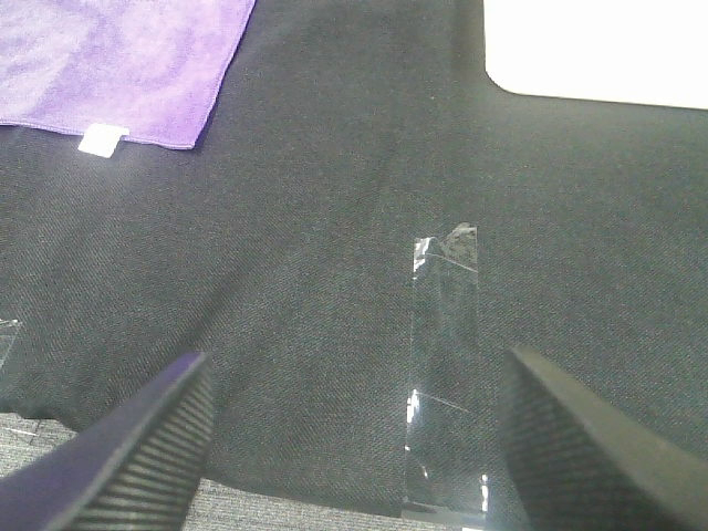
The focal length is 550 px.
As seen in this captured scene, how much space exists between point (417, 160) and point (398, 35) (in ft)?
0.490

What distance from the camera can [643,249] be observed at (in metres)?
0.383

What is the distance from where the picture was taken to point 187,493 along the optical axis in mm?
105

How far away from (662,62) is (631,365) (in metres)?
0.295

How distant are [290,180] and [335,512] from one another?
0.743 feet

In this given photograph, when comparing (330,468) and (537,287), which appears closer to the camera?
(330,468)

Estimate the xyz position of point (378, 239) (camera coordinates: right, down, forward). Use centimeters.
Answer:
(1.7, -0.5, 38.5)

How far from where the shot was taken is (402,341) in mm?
345

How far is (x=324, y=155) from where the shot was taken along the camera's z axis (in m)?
0.426

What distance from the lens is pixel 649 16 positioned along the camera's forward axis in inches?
20.62

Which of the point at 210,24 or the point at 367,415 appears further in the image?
the point at 210,24

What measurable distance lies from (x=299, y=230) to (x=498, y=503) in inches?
8.22

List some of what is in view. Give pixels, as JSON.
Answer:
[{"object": "clear tape strip", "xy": [443, 366]}]

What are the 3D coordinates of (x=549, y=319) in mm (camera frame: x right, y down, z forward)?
(124, 46, 354)

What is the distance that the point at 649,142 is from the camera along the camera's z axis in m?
0.438

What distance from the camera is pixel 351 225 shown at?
1.286ft

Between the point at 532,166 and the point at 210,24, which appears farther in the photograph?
the point at 210,24

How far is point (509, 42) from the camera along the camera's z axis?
1.642 feet
